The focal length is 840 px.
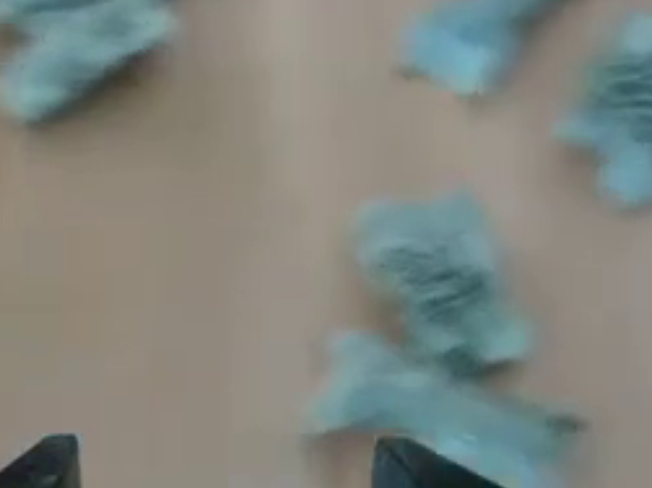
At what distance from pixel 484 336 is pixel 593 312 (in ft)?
0.086

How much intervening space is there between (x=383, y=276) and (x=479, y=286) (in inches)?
0.88

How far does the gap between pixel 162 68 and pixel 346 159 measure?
62 mm

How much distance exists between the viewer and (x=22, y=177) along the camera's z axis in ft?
0.769

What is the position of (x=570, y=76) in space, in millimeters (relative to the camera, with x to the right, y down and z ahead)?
(61, -42, 239)

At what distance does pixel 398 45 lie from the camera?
0.806 feet

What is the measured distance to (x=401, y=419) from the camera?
19.2 centimetres

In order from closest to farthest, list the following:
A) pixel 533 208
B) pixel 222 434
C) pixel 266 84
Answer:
pixel 222 434 → pixel 533 208 → pixel 266 84

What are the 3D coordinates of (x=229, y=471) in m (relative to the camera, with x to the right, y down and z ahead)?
(-0.023, 0.054, 0.196)

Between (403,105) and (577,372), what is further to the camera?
(403,105)

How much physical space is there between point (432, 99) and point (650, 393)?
0.299 feet

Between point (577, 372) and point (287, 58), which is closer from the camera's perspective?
point (577, 372)

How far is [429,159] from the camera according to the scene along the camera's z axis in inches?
9.05

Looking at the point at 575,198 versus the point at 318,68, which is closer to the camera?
the point at 575,198

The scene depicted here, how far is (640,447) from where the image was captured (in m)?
0.196

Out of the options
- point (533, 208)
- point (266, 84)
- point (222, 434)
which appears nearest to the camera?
point (222, 434)

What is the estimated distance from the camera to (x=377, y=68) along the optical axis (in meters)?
0.243

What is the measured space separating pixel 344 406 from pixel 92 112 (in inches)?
4.52

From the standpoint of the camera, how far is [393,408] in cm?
19.2

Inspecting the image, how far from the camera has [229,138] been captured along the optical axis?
0.236m

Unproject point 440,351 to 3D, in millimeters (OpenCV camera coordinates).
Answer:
(25, 25, 203)

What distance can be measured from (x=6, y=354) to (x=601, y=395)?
5.70 inches

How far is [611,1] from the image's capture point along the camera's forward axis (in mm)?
248
